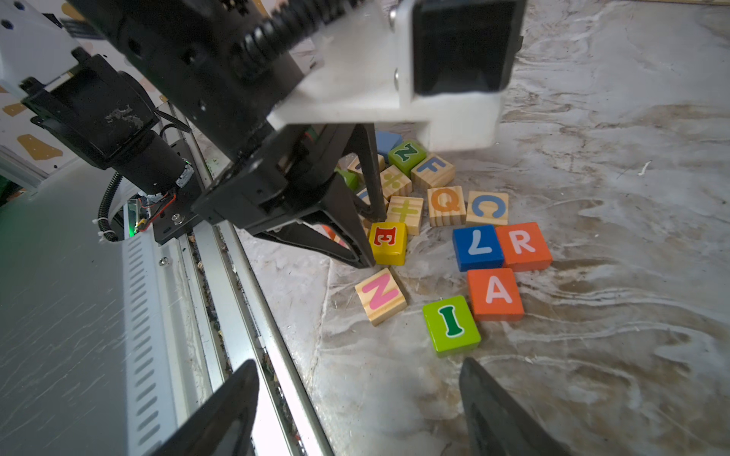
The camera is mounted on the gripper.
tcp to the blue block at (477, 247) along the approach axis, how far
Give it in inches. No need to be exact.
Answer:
4 in.
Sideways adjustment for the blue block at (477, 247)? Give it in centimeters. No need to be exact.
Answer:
9 cm right.
